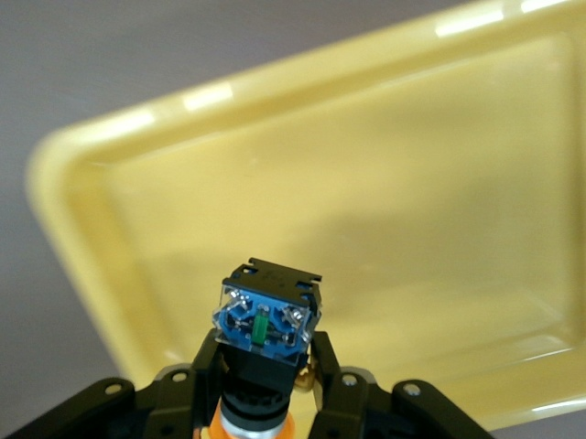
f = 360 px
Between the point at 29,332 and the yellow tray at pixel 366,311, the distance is 23.6 cm.
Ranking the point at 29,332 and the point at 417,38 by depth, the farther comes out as the point at 29,332.
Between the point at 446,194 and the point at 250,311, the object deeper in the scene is the point at 446,194.
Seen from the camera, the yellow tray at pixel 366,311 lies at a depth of 24.5 cm.
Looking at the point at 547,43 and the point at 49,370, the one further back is the point at 49,370.
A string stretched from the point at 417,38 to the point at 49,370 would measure 32.2 cm.
